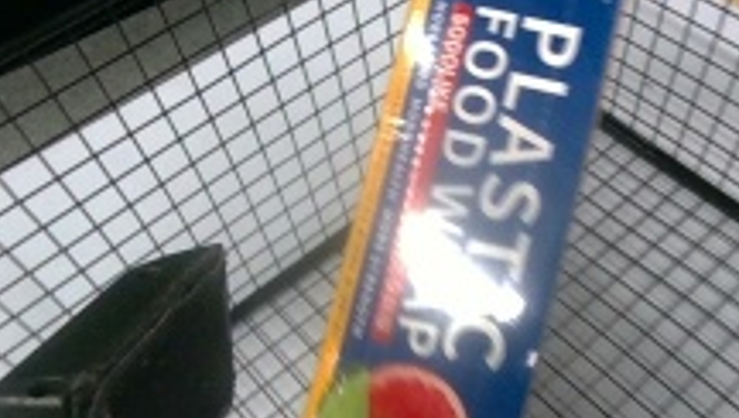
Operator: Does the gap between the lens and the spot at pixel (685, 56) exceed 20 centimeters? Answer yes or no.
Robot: yes
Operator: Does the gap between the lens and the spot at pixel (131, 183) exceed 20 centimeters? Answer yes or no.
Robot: yes
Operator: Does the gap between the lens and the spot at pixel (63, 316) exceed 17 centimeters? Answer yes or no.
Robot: yes
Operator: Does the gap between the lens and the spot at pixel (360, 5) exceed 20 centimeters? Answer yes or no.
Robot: yes
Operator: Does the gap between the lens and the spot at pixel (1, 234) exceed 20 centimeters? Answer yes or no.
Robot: yes
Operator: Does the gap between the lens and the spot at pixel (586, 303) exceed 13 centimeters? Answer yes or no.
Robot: yes
